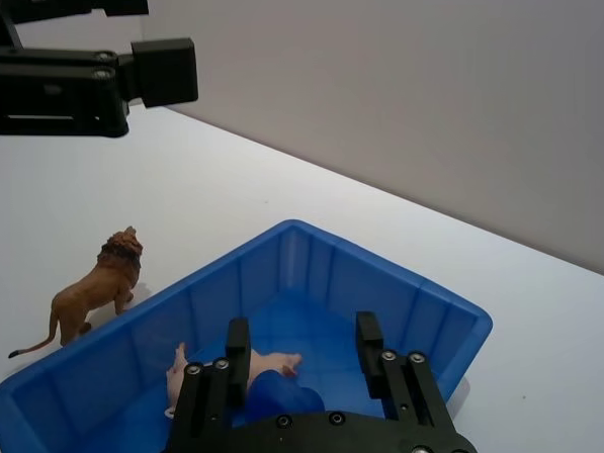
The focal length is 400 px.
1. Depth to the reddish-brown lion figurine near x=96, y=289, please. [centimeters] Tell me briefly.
29.8 centimetres.
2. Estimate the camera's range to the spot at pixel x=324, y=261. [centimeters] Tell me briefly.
About 33.3 centimetres.
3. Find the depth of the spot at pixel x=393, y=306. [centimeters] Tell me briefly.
I'd estimate 30.5 centimetres.
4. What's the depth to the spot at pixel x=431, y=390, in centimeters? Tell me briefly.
Close to 13.4 centimetres.
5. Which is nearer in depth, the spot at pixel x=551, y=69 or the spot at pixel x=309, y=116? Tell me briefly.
The spot at pixel x=551, y=69 is in front.
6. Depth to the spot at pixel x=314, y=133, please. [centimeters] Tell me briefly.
The spot at pixel x=314, y=133 sits about 59.2 centimetres away.
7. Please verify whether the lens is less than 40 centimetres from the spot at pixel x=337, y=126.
Nope.
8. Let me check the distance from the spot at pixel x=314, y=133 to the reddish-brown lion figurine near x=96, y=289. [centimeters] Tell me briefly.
About 38.9 centimetres.
